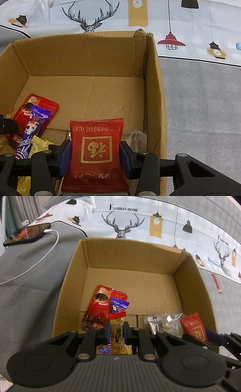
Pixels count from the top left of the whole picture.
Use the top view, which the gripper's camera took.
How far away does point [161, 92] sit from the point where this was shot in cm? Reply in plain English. Point [161, 92] has a depth from the camera of 19.8 cm.
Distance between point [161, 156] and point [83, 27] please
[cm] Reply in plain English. The vector from point [161, 156] to point [83, 27] has a length of 51.2 cm.
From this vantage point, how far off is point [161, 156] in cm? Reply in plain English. From the lens, point [161, 156] is about 14.7 cm away.
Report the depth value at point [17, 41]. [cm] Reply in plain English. From where the picture was taken, point [17, 41] is about 30.5 cm away.
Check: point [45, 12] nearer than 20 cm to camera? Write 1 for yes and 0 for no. 0
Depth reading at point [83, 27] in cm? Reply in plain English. The range from the camera to point [83, 27] is 54.4 cm.
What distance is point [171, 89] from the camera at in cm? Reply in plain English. Judging by eye, point [171, 89] is 37.1 cm from the camera.
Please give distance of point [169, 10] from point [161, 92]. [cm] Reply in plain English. Measured in 3D, the distance from point [169, 10] to point [161, 92] is 40.6 cm.
